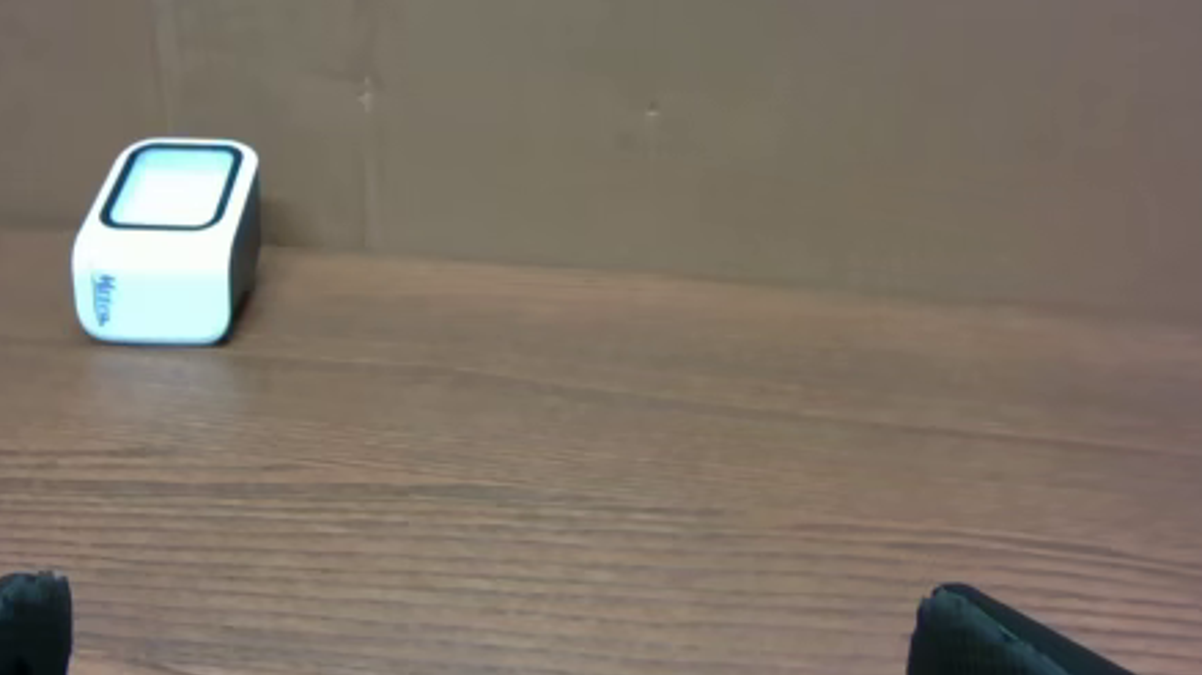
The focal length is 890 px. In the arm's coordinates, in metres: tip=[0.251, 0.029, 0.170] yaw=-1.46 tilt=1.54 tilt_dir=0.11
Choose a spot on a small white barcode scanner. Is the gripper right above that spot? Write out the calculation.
Small white barcode scanner: pixel (163, 256)
Where the gripper would land: below the picture
Gap right in the picture ≈ -0.179 m
Gap up in the picture ≈ 0.381 m
Picture right, in the arm's axes = (cos(yaw), sin(yaw)) = (cos(-1.46), sin(-1.46)) = (0.111, -0.994)
Picture up, in the arm's axes = (-sin(yaw), cos(yaw)) = (0.994, 0.111)
Move = gap right · picture right + gap up · picture up = -0.179 · (0.111, -0.994) + 0.381 · (0.994, 0.111) = (0.359, 0.220) m
Goal = tip + move = (0.251, 0.029) + (0.359, 0.220) = (0.610, 0.249) m
Length of the move = √(0.359² + 0.220²) = 0.421 m
Lined up (within 0.02 m)? 0.421 ≥ 0.02, so no
